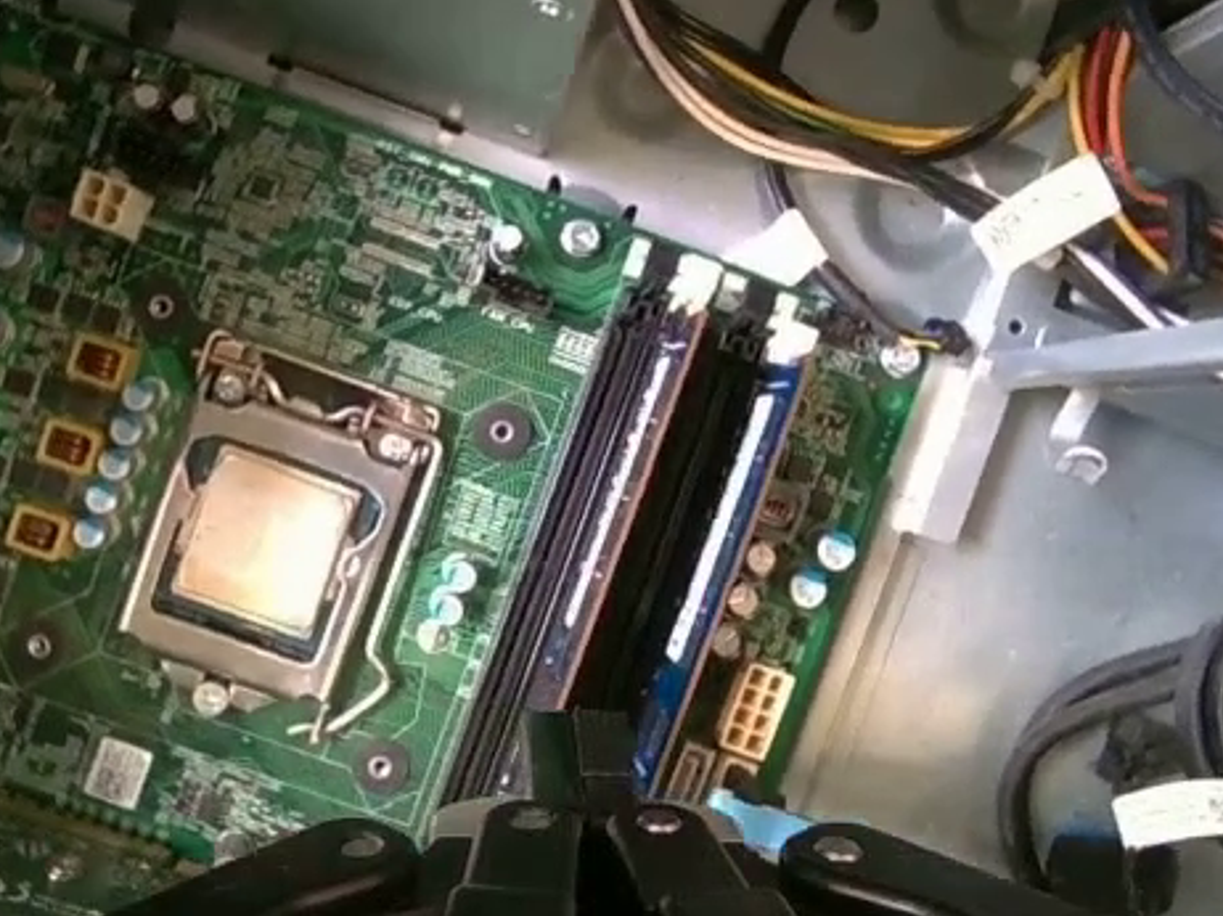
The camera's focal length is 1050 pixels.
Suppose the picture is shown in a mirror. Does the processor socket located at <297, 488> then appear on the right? yes
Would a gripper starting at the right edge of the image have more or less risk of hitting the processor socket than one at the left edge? less
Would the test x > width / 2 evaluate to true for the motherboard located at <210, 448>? no
